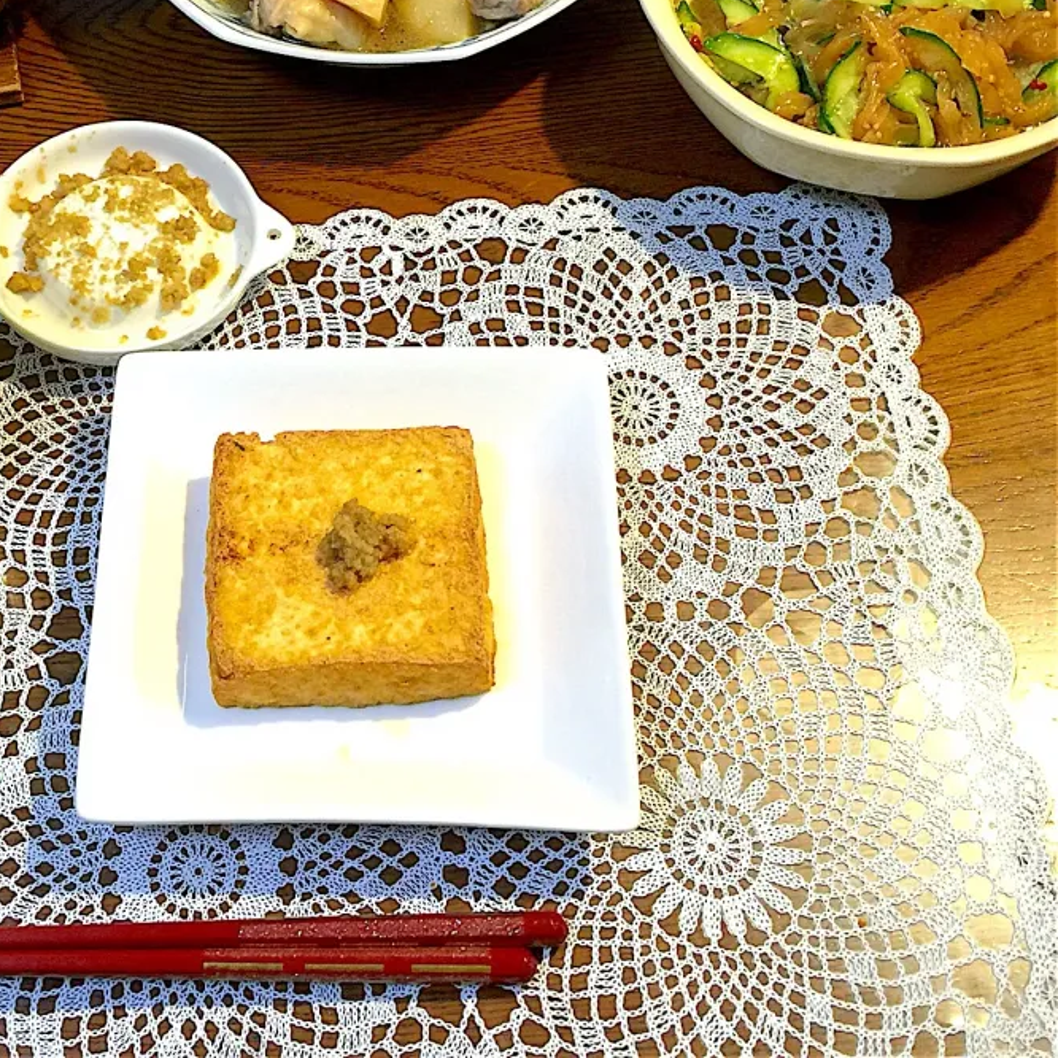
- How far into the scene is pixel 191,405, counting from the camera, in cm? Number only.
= 66.6
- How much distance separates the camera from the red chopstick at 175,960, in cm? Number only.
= 58.8
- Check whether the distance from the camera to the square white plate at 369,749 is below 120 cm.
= yep
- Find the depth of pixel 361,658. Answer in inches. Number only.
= 23.6
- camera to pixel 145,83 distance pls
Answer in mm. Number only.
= 778
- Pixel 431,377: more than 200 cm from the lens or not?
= nope
